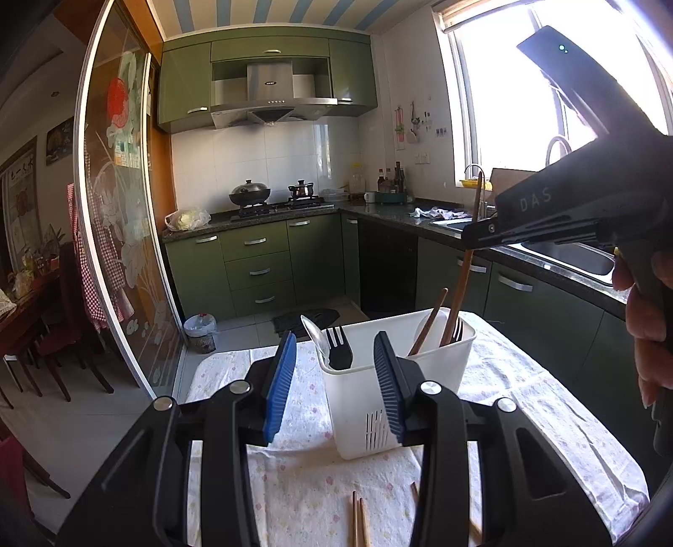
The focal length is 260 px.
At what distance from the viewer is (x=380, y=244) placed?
1.418 metres

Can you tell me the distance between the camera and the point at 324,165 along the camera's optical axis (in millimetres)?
2282

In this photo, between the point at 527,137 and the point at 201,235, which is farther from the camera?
the point at 201,235

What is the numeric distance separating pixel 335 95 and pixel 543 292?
1.997 meters

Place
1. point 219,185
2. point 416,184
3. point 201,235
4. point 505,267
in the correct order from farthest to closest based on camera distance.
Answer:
point 219,185
point 416,184
point 201,235
point 505,267

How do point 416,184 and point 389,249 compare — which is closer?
point 389,249

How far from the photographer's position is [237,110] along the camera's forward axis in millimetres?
1505

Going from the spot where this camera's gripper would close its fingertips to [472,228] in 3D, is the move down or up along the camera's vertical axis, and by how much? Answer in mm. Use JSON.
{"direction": "up", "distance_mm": 69}

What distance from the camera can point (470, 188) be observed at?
1.367 metres

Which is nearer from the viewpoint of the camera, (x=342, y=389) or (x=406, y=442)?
(x=406, y=442)

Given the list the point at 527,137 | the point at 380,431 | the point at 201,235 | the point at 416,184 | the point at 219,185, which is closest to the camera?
the point at 380,431

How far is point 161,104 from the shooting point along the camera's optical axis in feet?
4.226

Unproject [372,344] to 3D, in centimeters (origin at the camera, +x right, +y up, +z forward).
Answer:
(3.9, -7.1, 25.9)

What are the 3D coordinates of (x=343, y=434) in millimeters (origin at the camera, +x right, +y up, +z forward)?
(9, -160, 227)

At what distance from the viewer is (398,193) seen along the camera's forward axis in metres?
1.846

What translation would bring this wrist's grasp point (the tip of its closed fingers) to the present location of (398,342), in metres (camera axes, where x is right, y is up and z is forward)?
(0.068, -0.036, 0.132)

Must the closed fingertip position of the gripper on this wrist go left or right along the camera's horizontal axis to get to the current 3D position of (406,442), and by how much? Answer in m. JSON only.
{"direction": "right", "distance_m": 0.022}

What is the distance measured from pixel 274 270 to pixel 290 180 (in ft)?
2.931

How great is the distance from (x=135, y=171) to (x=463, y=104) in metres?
2.087

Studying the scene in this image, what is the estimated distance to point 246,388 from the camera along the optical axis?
0.077 m

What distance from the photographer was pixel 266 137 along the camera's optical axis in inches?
79.38

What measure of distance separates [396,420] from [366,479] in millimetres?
236

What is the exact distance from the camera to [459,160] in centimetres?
141.6

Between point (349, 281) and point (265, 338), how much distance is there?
772 mm

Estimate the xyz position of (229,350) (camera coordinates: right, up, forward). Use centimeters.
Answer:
(-73.0, -52.0, 165.6)

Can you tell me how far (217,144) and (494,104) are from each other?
7.020ft

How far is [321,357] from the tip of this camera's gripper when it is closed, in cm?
8.7
